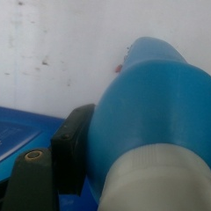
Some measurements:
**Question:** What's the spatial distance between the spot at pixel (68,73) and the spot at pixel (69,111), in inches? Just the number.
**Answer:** 2.1

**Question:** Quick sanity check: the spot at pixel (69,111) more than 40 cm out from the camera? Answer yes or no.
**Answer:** no

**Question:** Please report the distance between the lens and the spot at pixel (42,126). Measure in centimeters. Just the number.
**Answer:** 24.9

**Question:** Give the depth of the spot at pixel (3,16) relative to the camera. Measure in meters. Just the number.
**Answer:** 0.248

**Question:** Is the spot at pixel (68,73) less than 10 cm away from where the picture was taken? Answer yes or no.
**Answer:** no

